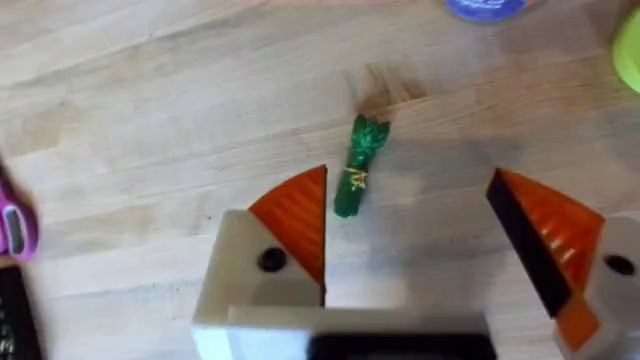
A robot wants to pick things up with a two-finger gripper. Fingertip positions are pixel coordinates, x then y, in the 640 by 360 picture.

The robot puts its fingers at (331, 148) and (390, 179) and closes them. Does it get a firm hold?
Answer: Yes

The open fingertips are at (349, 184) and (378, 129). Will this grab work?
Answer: No

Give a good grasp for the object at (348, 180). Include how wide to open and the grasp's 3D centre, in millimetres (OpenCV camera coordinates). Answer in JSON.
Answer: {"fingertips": [[336, 164], [379, 174]], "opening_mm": 45, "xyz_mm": [41, -14, 364]}

